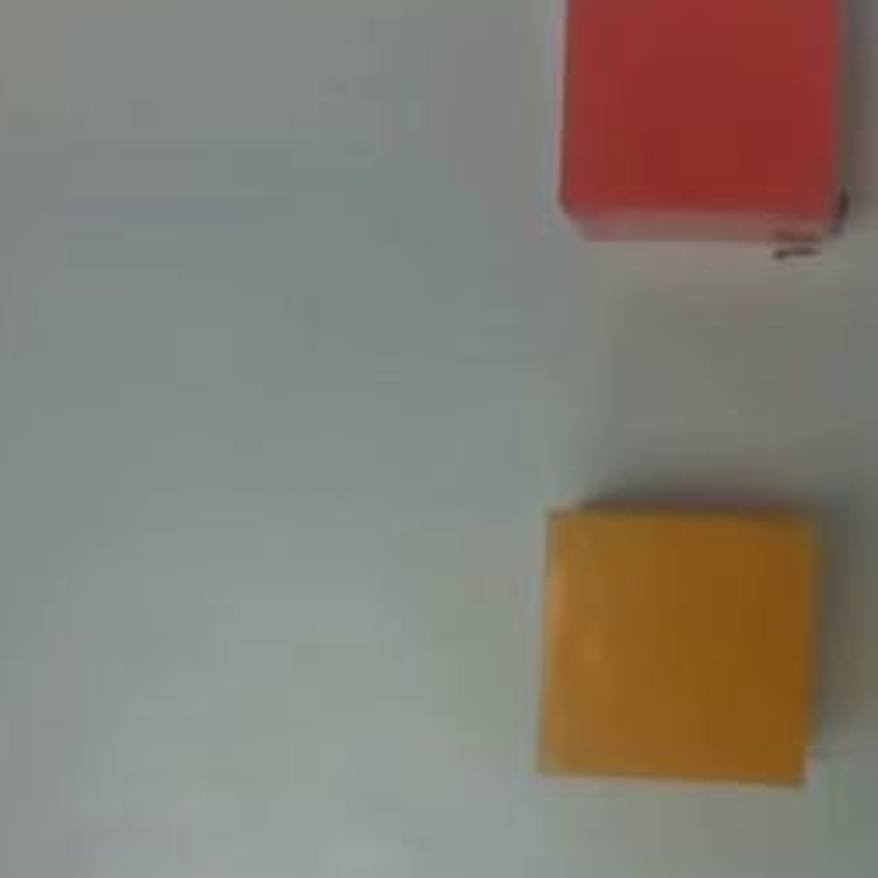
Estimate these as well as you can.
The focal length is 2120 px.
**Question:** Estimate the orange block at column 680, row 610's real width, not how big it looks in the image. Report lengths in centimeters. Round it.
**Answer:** 4 centimeters

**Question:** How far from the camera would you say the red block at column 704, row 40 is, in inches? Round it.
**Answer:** 13 inches

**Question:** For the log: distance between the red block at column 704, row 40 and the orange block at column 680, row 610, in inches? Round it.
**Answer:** 3 inches

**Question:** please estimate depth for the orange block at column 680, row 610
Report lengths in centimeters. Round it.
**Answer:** 32 centimeters

